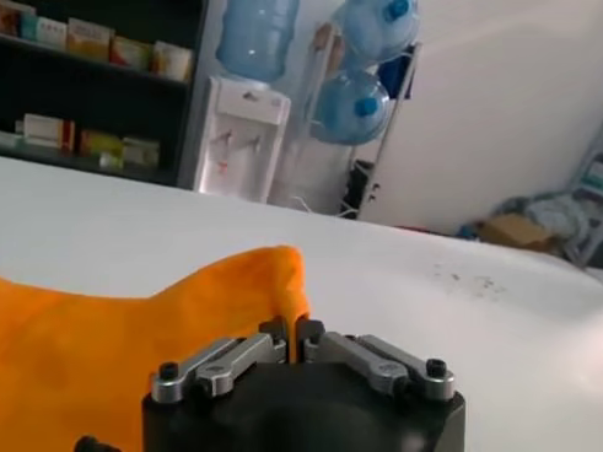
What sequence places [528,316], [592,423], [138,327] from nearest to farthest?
[138,327]
[592,423]
[528,316]

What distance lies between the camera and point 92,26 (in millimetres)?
1438

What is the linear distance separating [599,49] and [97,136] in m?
2.402

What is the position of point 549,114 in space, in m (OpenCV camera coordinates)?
(1.284, -0.577, 2.194)

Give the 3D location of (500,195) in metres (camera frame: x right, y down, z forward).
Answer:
(1.116, -0.169, 2.362)

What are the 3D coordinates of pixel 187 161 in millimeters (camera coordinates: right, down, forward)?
(-473, -265, 1633)

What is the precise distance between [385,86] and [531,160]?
1147mm

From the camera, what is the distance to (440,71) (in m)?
1.953

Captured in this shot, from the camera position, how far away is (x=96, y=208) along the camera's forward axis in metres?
0.457

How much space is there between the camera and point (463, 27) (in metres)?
1.887

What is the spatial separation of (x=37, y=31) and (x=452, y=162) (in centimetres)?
196.9

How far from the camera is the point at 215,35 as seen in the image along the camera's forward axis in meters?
1.579

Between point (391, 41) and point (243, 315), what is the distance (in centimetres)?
139.8

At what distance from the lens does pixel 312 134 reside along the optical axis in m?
1.658

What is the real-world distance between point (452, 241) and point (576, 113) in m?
2.018

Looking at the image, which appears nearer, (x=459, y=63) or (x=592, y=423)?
(x=592, y=423)

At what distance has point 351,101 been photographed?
4.914ft

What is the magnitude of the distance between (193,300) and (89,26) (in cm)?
157.9

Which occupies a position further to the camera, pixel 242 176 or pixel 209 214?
pixel 242 176

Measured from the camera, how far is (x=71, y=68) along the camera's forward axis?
1.535m

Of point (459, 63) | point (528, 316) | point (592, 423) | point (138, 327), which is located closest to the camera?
point (138, 327)

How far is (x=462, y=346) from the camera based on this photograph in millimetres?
410

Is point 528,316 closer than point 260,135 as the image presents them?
Yes
